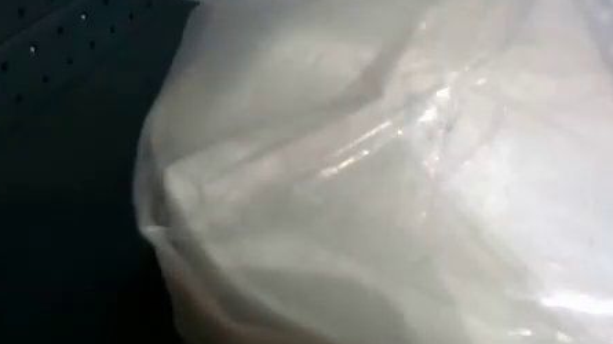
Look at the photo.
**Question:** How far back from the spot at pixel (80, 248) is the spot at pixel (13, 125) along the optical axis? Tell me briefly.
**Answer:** By about 0.059 m.

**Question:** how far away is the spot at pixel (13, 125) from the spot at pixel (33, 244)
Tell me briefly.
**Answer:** About 0.104 m, straight-line.

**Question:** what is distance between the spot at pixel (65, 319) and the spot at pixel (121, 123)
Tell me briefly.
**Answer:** Best guess: 0.150 m.

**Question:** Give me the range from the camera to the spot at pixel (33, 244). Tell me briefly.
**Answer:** Close to 0.261 m.

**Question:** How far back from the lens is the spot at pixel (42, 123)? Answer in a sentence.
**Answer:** The spot at pixel (42, 123) sits about 0.324 m away.

